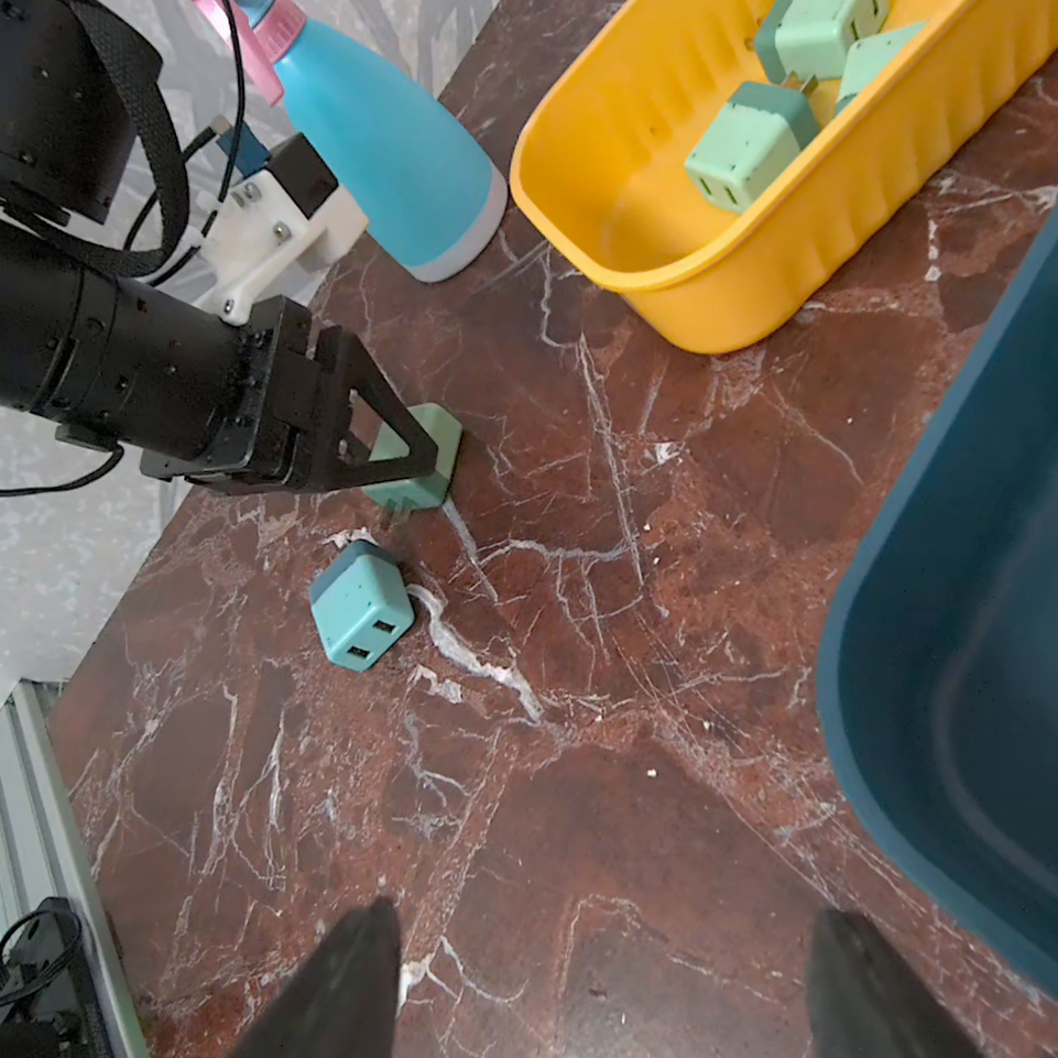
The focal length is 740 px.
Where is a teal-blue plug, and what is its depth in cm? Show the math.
Location: (361, 598)
Opposite edges: (323, 572), (393, 642)
Size in pixels = √((393 - 323)² + (642 - 572)²) = 99 px
Real size ≈ 4.9 cm
Depth = focal length × real size / size in pixels = 740 × 4.9 / 99 = 36.6 cm
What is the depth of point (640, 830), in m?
0.259
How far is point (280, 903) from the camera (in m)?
0.338
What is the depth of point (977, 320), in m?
0.265
